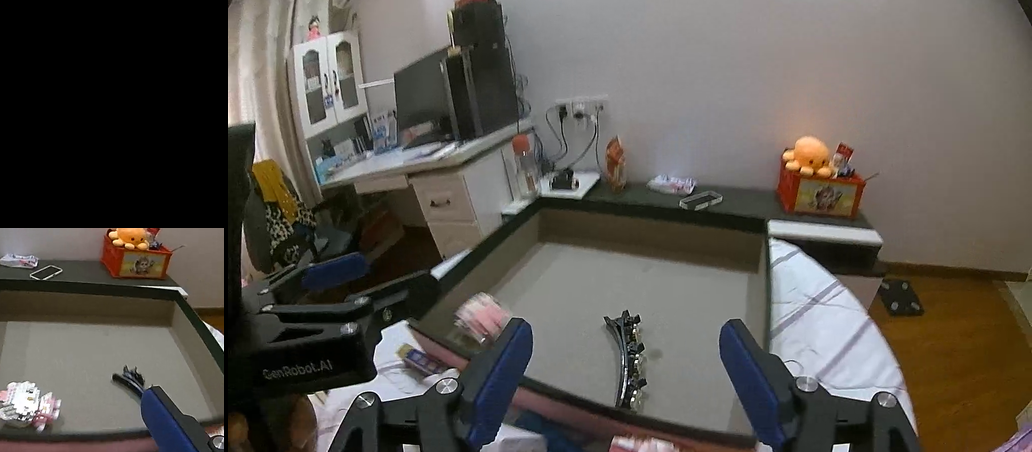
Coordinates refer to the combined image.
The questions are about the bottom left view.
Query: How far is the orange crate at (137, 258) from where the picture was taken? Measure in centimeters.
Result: 121.0 centimeters
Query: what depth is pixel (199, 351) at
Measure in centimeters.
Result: 33.3 centimeters
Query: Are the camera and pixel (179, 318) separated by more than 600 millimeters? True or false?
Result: False
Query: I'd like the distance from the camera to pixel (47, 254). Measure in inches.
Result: 49.3 inches
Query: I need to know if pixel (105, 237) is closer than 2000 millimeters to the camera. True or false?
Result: True
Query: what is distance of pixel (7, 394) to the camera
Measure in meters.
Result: 0.217 meters
